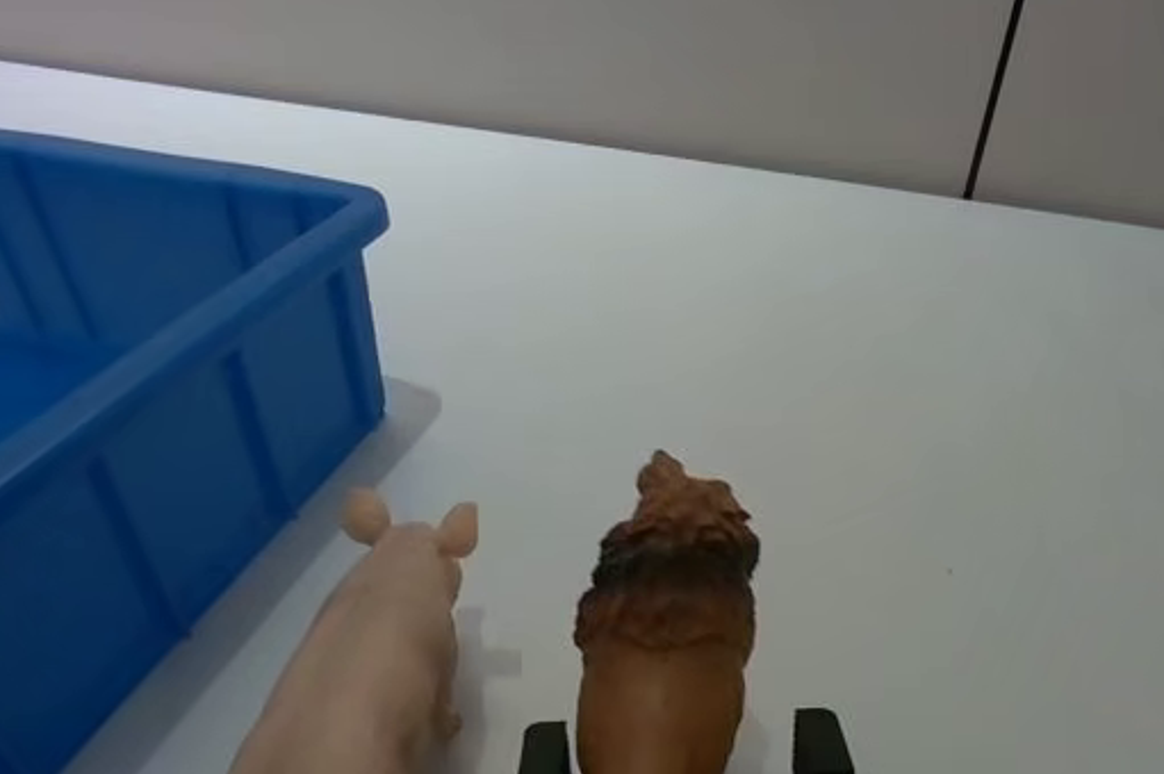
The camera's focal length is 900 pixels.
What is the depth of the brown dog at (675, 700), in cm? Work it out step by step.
True span ≈ 2.9 cm
Edge pixels: (579, 694), (743, 705)
Span in pixels = sqrt((743 - 579)^2 + (705 - 694)^2) = 164 px
Depth = focal length * true span / span in pixels = 900 * 2.9 / 164 = 15.9 cm
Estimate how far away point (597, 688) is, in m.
0.158
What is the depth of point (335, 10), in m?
0.499
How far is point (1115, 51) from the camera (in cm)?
41.7
